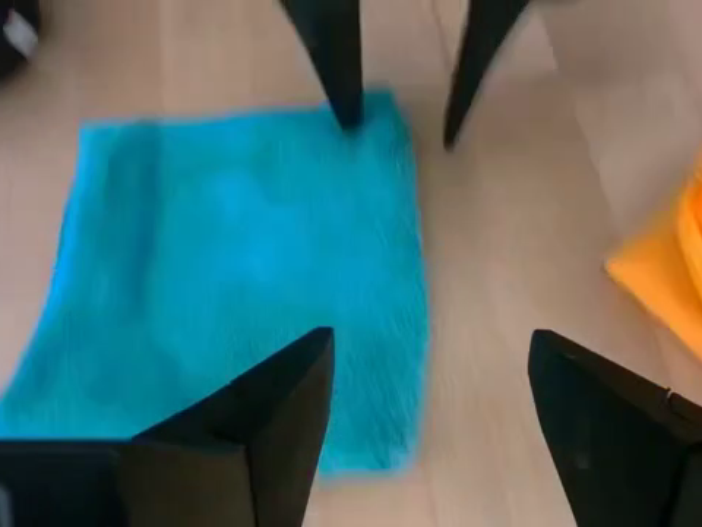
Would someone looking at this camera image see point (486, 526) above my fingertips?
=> No.
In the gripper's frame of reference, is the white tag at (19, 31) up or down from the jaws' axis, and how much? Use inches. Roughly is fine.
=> Up 3 inches.
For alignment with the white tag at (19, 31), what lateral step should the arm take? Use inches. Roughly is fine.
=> Left 8 inches.
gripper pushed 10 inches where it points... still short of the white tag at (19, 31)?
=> No.
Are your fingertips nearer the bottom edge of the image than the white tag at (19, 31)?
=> Yes.
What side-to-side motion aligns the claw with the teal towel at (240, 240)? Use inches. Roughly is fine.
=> Left 3 inches.
